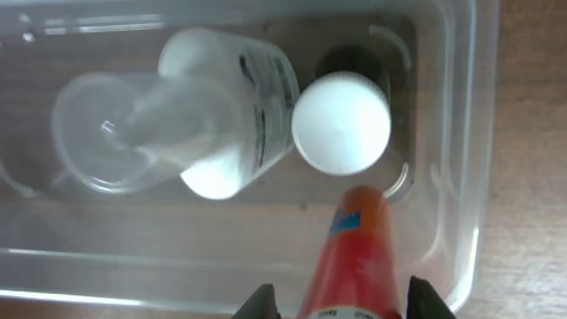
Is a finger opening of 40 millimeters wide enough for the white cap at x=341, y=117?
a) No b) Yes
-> b) Yes
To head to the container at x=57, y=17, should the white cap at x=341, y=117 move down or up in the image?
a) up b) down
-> a) up
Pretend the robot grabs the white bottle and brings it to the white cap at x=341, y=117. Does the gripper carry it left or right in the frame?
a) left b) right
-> b) right
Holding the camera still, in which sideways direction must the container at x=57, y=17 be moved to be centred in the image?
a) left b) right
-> b) right
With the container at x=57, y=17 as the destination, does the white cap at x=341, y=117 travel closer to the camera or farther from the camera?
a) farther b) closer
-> a) farther
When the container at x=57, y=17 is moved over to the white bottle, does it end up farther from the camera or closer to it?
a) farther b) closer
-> b) closer
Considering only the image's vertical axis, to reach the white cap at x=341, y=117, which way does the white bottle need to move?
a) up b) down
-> b) down
